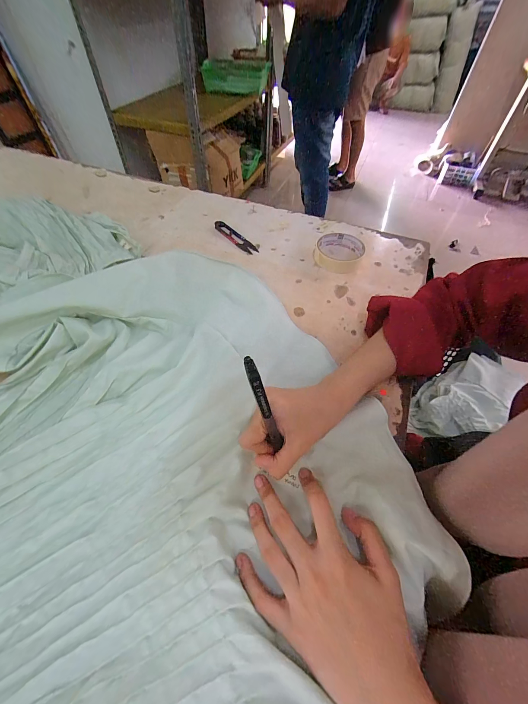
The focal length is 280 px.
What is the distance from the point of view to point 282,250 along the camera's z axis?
1.653 ft

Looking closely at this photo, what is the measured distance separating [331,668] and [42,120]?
2.38 metres

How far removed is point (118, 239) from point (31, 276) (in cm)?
16.1

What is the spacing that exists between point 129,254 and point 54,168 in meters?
0.46

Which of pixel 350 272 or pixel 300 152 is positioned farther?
pixel 300 152

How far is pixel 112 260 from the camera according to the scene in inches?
16.97

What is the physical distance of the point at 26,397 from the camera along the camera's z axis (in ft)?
1.01

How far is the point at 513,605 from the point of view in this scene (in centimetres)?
20.7

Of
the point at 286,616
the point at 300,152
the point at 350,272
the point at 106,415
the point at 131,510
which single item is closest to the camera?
the point at 286,616

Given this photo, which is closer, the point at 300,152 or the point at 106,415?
the point at 106,415

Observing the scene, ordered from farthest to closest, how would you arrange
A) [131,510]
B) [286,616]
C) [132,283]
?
[132,283] > [131,510] > [286,616]

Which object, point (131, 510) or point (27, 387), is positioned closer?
point (131, 510)

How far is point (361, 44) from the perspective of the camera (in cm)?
123.8

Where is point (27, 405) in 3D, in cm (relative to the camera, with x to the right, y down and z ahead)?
(-25.9, 5.9, 30.5)

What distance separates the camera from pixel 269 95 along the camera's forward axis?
1784mm

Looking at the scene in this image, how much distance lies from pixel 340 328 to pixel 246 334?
14.1 cm

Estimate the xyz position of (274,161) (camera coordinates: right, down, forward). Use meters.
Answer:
(0.094, -1.684, 2.461)

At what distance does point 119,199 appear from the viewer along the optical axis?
0.59m

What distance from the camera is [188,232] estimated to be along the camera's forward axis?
21.05 inches

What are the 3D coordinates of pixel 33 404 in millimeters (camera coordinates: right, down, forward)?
(-255, 58, 307)

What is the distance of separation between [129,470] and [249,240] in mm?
414

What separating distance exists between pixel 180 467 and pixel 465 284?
1.204 feet

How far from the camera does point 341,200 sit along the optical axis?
2.27 metres
